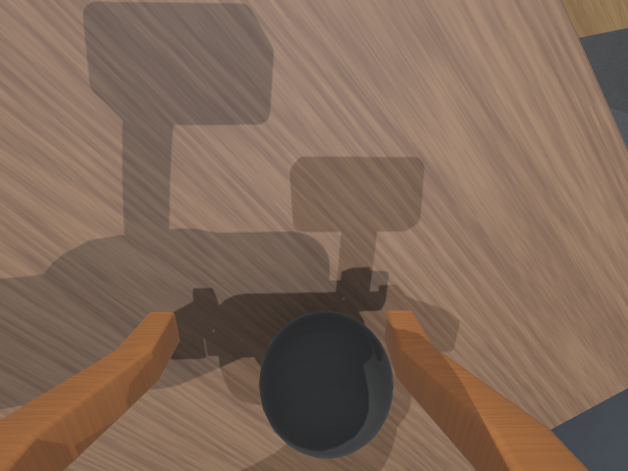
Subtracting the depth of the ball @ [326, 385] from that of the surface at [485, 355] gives 0.066 meters.
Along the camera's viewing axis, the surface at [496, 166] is 0.136 meters out.
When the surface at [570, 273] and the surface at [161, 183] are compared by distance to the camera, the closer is the surface at [161, 183].
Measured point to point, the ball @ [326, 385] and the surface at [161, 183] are 0.100 meters apart.
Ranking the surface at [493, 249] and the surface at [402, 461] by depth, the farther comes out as the surface at [402, 461].
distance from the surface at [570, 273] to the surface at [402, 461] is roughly 0.155 meters
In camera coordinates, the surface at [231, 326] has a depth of 0.160 meters.
